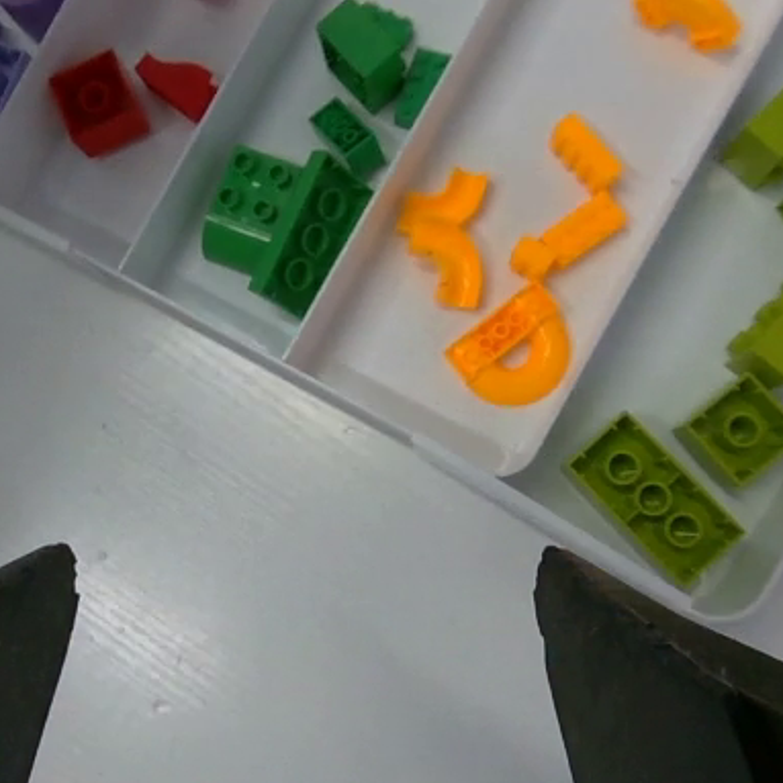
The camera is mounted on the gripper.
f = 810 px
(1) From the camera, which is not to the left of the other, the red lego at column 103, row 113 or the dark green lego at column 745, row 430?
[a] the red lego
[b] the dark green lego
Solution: b
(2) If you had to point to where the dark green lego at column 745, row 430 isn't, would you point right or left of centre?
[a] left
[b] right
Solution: a
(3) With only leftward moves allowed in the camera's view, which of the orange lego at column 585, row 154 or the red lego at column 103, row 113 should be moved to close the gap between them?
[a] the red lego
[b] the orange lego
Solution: b
